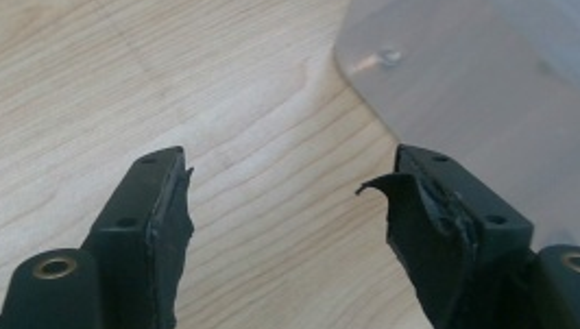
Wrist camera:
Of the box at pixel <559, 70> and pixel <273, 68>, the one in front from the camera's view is the box at pixel <559, 70>.
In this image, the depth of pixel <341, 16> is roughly 257mm.
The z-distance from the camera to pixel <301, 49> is 244mm.
